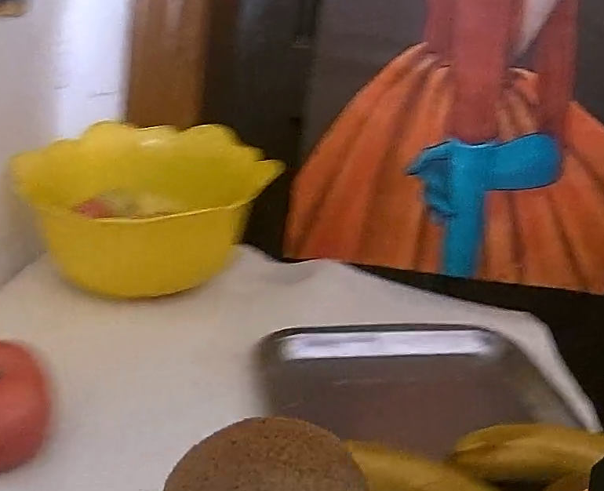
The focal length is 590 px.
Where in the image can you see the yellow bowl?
(140, 217)

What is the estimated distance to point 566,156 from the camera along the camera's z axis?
2.850 feet

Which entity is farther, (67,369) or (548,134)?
(548,134)

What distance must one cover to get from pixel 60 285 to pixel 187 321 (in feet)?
0.411

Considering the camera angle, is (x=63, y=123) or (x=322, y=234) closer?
(x=63, y=123)

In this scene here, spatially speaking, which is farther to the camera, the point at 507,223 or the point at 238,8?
the point at 507,223

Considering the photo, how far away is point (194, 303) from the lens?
47.5 centimetres

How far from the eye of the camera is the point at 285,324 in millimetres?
461

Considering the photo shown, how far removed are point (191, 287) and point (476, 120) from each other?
549 millimetres

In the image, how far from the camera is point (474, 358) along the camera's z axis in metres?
0.427

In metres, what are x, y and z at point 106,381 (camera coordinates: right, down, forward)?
(-0.125, 0.084, 0.350)

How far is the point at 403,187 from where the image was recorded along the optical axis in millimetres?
852

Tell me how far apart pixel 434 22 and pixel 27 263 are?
61.7 cm

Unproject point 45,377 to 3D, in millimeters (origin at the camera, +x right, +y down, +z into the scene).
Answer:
(-129, 63, 267)

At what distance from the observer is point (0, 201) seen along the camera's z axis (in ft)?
1.496

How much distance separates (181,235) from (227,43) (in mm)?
353

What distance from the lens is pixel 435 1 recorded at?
0.767 metres

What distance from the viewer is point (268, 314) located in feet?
1.551
